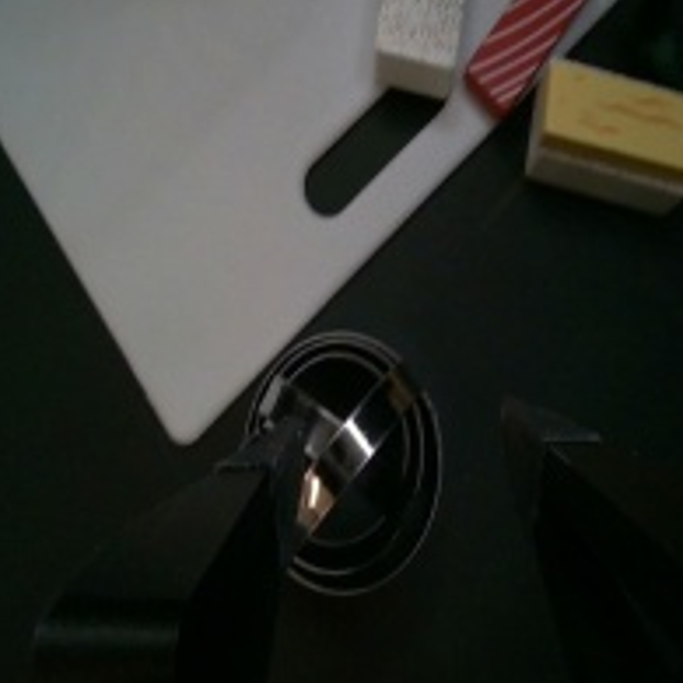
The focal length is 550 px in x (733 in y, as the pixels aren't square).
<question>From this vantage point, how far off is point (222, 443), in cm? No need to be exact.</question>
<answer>31</answer>
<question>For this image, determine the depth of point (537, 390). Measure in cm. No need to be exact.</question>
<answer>31</answer>
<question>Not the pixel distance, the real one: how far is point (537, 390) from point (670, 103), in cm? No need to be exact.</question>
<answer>14</answer>
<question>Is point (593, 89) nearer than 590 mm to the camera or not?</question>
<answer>Yes.</answer>
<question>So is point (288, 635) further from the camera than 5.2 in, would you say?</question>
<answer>Yes.</answer>
